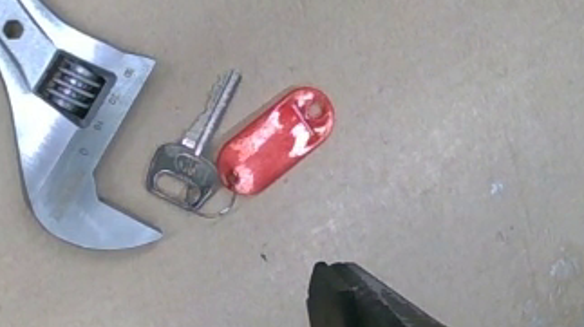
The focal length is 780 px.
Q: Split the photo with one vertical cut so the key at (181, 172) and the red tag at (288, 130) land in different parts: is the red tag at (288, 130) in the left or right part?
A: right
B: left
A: A
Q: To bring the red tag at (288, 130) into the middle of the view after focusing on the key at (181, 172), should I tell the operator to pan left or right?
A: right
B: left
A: A
